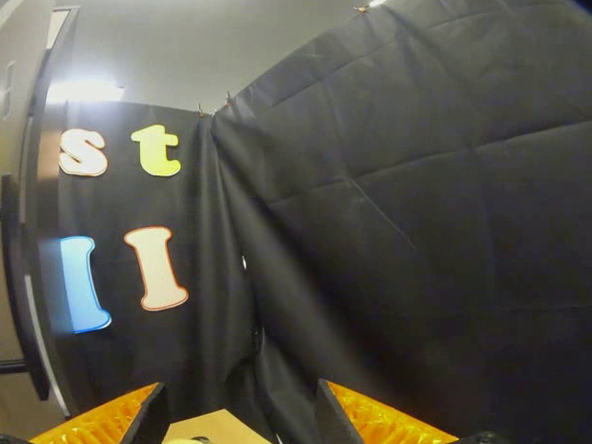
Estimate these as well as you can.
[request] the spot at (251, 148) further from lens than the spot at (68, 408)
[reply] Yes
[request] is the camera less than 30 cm away from the spot at (389, 126)
[reply] No
[request] How much larger is the depth of the spot at (344, 242) than that of the spot at (458, 244)? Give it in cm.
[reply] 22 cm
[request] How much distance separates the camera from the spot at (341, 341)? Give it in cm.
[reply] 82 cm
[request] How far does the spot at (458, 320) lie from the point of view of this shot? Give it in cm.
[reply] 57 cm
[request] How much distance lies between the spot at (341, 341) and the spot at (251, 148), point to point? Give it in cm.
[reply] 82 cm
[request] What is the Euclidean distance between the spot at (458, 320) and the spot at (458, 244)? Give it in cm.
[reply] 19 cm
[request] Now find how far the spot at (344, 242) is from the spot at (389, 126). Give it in cm.
[reply] 36 cm
